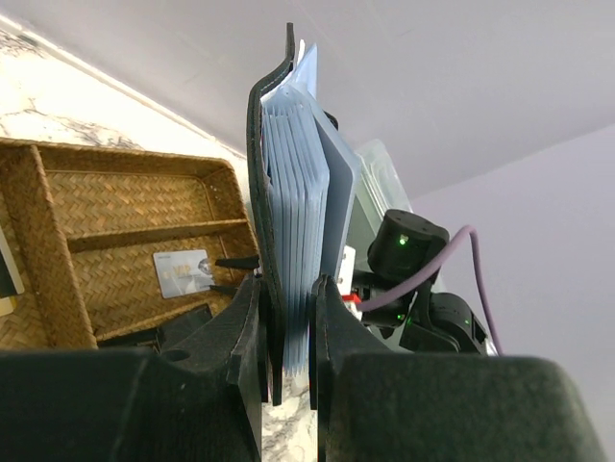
Can you tell how far the spot at pixel column 50, row 61 is from the camera? Measure in millimeters.
=> 406 mm.
What depth would a depth sensor at the camera report for the spot at pixel column 154, row 213? Measure in millimeters.
=> 456 mm.
The spot at pixel column 7, row 229 vs the spot at pixel column 346, row 158: is the first one nearer the camera? (yes/no)
=> No.
